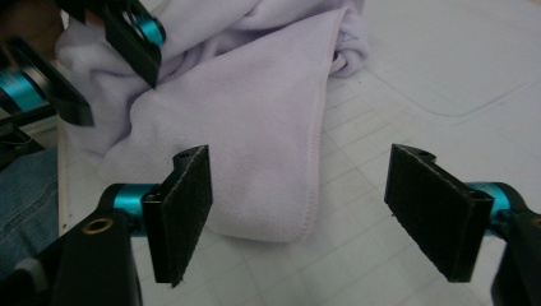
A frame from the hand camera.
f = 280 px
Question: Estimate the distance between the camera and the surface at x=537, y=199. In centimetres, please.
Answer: 16.6 centimeters

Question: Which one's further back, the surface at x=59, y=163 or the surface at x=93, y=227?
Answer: The surface at x=59, y=163

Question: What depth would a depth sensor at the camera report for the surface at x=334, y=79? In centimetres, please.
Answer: 25.2 centimeters

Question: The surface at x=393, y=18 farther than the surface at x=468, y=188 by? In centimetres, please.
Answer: 23.7 centimeters

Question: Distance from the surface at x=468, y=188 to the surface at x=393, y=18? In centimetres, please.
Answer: 29.9 centimeters

